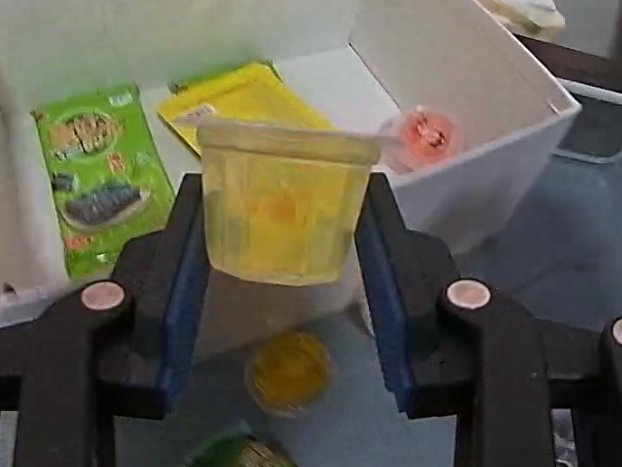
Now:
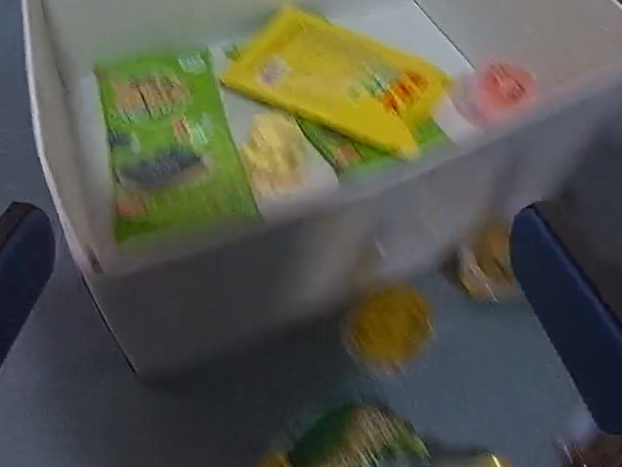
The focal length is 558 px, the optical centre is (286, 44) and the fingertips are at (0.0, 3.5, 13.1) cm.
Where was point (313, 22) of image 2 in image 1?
[246, 65]
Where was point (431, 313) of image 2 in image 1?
[332, 356]
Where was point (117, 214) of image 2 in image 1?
[66, 247]
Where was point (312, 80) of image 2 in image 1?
[237, 121]
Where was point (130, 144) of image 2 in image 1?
[71, 180]
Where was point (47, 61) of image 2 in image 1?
out of view
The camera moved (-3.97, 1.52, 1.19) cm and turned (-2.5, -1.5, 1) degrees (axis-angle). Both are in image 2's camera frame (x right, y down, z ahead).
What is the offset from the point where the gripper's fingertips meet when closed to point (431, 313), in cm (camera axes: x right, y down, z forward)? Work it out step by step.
In image 1: (332, 356)
Lens distortion: too large to triangulate
Depth by eye ≈ 25.4 cm
Right of the camera ≈ 7.4 cm
Down from the camera ≈ 13.7 cm
From the fingertips = (right, down, depth) − fingertips = (7.4, 13.7, 25.4) − (0.0, 3.5, 13.1) = (7.4, 10.2, 12.3) cm
Between the fingers? no
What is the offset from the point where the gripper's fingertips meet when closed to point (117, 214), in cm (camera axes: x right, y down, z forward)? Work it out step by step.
In image 1: (66, 247)
Lens distortion: too large to triangulate
Depth by eye ≈ 27.4 cm
Right of the camera ≈ -8.8 cm
Down from the camera ≈ 8.9 cm
From the fingertips = (right, down, depth) − fingertips = (-8.8, 8.9, 27.4) − (0.0, 3.5, 13.1) = (-8.8, 5.4, 14.3) cm
Between the fingers? no
